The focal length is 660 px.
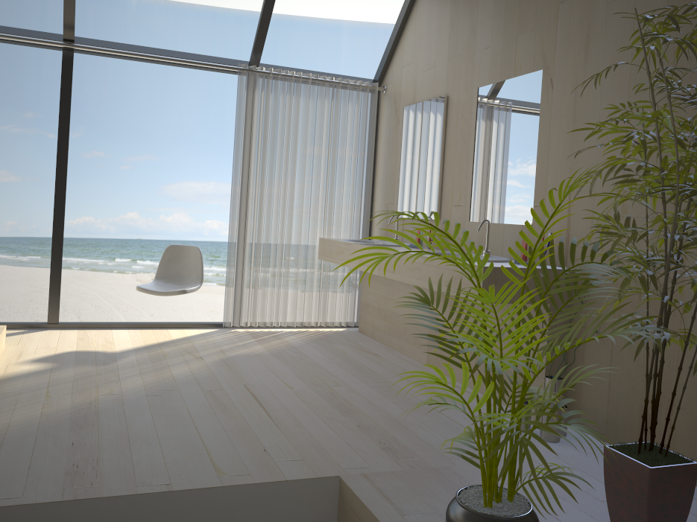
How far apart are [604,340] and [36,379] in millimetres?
2895

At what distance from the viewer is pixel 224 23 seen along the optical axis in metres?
14.9

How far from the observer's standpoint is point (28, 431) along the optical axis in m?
2.77

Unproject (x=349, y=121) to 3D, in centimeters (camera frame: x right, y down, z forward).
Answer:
(1, -117, 547)

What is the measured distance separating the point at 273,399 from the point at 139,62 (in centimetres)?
1291

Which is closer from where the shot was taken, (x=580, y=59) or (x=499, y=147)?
(x=580, y=59)

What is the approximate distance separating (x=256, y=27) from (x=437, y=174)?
1181 cm

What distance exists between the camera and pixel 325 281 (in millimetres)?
5525

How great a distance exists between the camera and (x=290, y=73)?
17.2ft

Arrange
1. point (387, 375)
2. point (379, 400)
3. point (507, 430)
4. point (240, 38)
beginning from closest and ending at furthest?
point (507, 430), point (379, 400), point (387, 375), point (240, 38)

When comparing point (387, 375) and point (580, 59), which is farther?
point (387, 375)

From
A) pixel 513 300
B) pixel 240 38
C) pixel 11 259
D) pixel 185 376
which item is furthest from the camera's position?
pixel 240 38

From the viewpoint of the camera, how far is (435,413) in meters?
3.39

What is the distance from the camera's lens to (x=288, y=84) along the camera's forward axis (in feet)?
17.3

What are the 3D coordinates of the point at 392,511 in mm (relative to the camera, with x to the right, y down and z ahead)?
(147, 835, 2248)

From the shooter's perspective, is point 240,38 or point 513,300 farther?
point 240,38

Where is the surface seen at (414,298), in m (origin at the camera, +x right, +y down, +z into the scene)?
(0.21, 0.12, 2.10)

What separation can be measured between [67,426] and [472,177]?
272cm

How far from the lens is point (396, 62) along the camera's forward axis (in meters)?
5.33

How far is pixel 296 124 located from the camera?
5287 millimetres

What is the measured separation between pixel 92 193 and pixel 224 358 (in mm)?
11416

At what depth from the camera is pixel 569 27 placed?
133 inches

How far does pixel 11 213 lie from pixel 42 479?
13.0 metres
